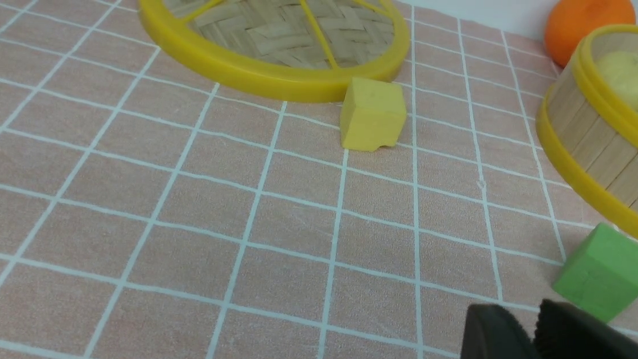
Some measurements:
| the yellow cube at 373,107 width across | 4.2 cm. |
